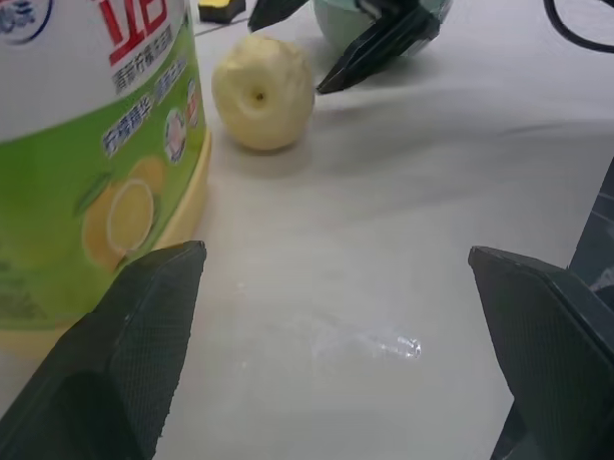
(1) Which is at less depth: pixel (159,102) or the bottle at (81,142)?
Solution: bottle at (81,142)
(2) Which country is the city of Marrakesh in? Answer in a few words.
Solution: Morocco
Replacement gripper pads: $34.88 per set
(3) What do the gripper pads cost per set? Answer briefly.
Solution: $34.88 per set
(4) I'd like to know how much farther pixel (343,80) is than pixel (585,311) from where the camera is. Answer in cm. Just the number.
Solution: 19.7
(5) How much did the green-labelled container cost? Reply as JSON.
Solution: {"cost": null, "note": "can't tell from the photo"}
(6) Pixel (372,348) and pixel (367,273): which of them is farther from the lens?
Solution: pixel (367,273)
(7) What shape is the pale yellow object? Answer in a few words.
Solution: Roughly round
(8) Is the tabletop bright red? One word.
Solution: White
